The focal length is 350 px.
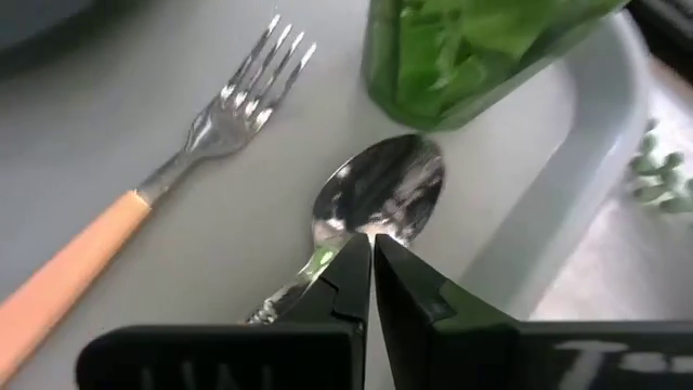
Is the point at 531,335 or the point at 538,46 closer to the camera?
the point at 531,335

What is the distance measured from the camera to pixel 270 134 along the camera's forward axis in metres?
0.156

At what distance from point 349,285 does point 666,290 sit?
0.175m

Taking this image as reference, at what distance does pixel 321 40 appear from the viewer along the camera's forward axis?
16.8cm

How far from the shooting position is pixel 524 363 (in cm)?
3.6

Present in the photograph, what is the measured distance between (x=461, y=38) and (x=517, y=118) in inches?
3.22

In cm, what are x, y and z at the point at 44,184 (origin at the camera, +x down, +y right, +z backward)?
(-0.5, -12.4, -14.4)

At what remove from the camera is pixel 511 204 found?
158 mm

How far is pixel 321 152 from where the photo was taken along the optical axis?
0.511ft

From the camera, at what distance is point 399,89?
140mm

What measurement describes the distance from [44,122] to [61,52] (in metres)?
0.033

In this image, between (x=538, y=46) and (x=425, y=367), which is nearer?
(x=425, y=367)

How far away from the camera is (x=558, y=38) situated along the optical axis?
0.310ft

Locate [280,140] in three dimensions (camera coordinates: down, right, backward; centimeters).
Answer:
(-2.5, -2.8, -15.6)

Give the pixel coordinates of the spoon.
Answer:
(378, 200)

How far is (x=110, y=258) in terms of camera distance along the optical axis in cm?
12.9

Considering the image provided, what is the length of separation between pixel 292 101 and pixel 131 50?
0.077 m

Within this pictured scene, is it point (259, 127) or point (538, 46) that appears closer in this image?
point (538, 46)
